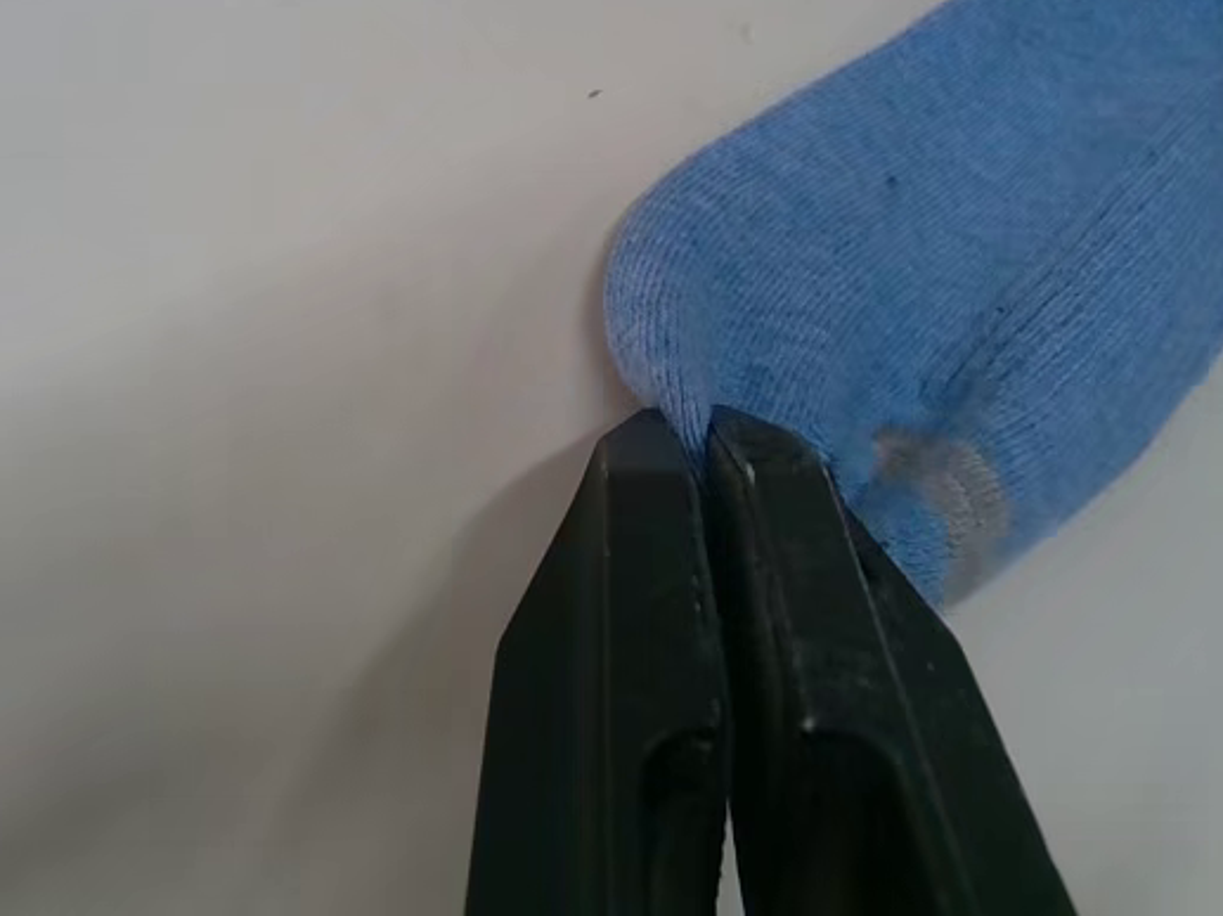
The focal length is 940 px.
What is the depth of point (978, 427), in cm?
11.0
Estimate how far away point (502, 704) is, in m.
0.062
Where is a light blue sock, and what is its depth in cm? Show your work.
Location: (968, 263)
Edges: (905, 33), (1184, 391)
Apparent size = √((1184 - 905)² + (391 - 33)²) = 454 px
Real size ≈ 6.5 cm
Distance from the camera = focal length × real size / apparent size = 940 × 6.5 / 454 = 13.5 cm
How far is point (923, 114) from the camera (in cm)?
13.2
